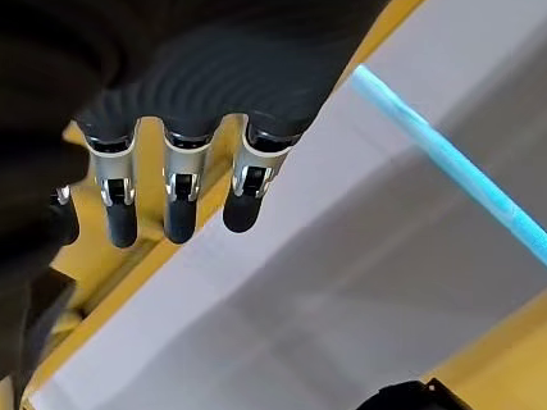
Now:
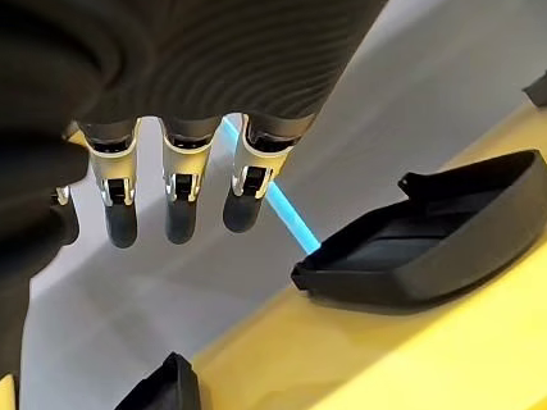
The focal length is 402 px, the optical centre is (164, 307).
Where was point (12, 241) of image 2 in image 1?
on the gripper
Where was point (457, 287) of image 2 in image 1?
out of view
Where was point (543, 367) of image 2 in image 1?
out of view
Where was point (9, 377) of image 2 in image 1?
on the gripper
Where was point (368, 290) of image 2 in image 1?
out of view
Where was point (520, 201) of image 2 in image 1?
out of view
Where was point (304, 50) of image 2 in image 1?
on the gripper
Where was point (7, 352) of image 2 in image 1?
on the gripper
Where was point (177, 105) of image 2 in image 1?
on the gripper
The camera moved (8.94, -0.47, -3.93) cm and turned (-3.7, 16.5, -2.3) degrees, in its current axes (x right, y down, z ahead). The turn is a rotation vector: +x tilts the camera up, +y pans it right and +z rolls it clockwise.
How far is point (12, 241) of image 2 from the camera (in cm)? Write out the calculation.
Match in image 1: it moves with the camera, so can't triangulate
Depth by eye ≈ 5.8 cm
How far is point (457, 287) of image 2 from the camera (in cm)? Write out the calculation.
Match in image 1: out of view, so can't triangulate
Depth by eye ≈ 22.4 cm
